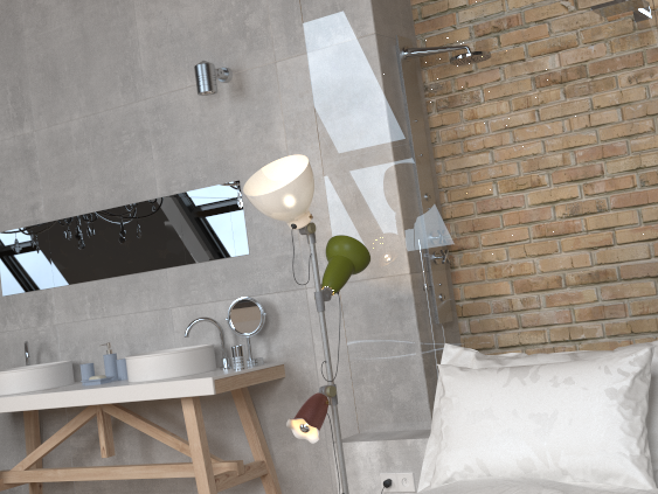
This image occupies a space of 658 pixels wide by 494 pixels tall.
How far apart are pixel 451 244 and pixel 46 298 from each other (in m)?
2.97

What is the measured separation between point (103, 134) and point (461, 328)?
268 cm

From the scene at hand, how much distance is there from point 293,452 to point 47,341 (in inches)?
69.5

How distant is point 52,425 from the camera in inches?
237

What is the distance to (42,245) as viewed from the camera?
601 cm

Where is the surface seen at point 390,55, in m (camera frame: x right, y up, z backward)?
(0.24, 0.75, -4.04)

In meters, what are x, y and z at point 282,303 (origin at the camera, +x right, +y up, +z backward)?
(-0.23, -0.28, -5.13)

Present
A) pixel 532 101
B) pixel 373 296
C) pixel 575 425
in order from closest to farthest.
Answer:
pixel 575 425, pixel 532 101, pixel 373 296

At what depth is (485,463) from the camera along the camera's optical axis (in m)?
3.19

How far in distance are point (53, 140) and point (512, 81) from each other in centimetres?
313

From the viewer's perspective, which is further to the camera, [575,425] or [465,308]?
[465,308]

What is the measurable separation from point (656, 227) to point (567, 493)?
3.57 ft

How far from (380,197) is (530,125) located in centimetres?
68

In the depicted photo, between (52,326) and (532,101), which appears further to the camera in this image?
(52,326)

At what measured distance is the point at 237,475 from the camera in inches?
195

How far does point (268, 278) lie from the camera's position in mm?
5173

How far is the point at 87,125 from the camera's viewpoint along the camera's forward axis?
5801 millimetres

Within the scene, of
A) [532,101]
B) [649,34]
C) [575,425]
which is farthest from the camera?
[532,101]

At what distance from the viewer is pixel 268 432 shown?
17.1 ft

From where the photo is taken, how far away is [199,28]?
536cm

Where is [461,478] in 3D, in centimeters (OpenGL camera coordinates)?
(41, -72, -325)

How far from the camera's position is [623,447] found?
298 centimetres

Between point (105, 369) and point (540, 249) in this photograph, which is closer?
point (540, 249)
